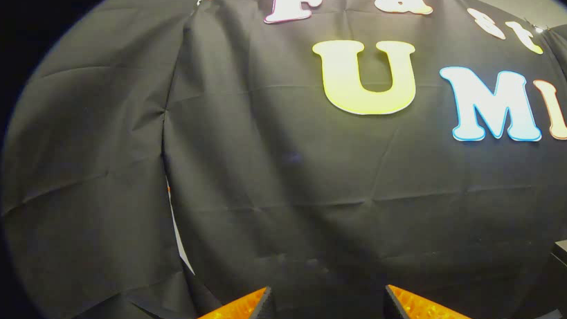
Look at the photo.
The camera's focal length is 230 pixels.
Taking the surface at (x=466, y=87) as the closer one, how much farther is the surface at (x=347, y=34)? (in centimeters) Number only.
12.7

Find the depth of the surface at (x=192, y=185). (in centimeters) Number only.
60.4

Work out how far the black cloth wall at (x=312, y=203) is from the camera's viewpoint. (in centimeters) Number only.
59.5

